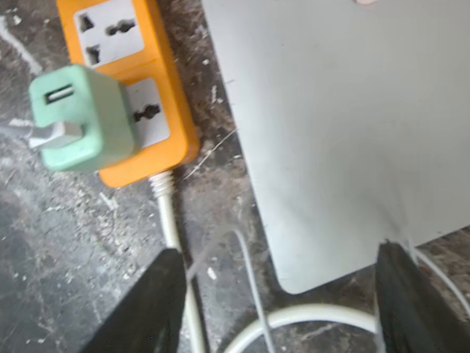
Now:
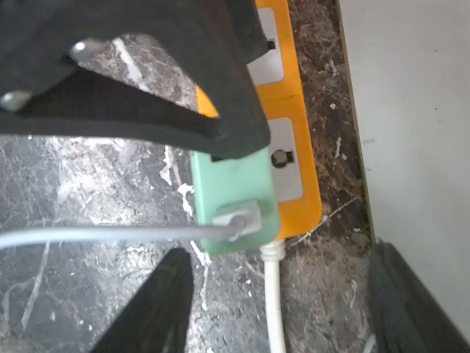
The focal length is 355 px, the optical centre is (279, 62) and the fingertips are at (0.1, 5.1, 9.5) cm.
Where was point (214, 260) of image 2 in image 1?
[121, 204]
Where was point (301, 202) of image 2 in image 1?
[169, 141]
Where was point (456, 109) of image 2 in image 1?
[299, 41]
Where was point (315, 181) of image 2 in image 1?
[178, 121]
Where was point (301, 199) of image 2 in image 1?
[169, 138]
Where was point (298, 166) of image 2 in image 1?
[164, 113]
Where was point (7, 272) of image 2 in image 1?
out of view
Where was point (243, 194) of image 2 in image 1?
[64, 119]
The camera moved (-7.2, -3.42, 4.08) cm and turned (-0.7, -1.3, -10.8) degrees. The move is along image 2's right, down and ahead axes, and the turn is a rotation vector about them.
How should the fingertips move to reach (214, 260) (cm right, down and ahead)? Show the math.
Same point in image 1: (121, 204)
Lens distortion: small
With the camera's turn undone = (121, 204) rotated by (0.7, 1.3, 10.8) degrees = (108, 167)
Disparity in x = 108 - 214 = -106 px
Pixels from centre = 108 - 279 = -171 px
Depth = (focal length * move right - pixels from centre * move ahead) / disparity = (355 * (-7.2) - (-171) * 4.08) / (-106) = (-2556 - (-697.68)) / (-106) = -1858.32 / (-106) = 17.5 cm
Right of the camera ~ -3.2 cm
Down from the camera ~ 9.1 cm
Offset = (right, down, depth) - fingertips = (-3.2, 9.1, 17.5) - (0.1, 5.1, 9.5) = (-3.3, 4.0, 8.0) cm
Would the fingertips close on that exact spot? no
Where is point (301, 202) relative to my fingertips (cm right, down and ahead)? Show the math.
Same point in image 1: (169, 141)
Lens distortion: small
With the camera's turn undone = (169, 141) rotated by (0.7, 1.3, 10.8) degrees = (166, 115)
Disparity in x = 166 - 301 = -135 px
Pixels from centre = 166 - 279 = -113 px
Depth = (focal length * move right - pixels from centre * move ahead) / disparity = (355 * (-7.2) - (-113) * 4.08) / (-135) = (-2556 - (-461.04)) / (-135) = -2094.96 / (-135) = 15.5 cm
Right of the camera ~ 1.0 cm
Down from the camera ~ 5.7 cm
Offset = (right, down, depth) - fingertips = (1.0, 5.7, 15.5) - (0.1, 5.1, 9.5) = (0.9, 0.6, 6.0) cm
Would the fingertips close on that exact spot? no
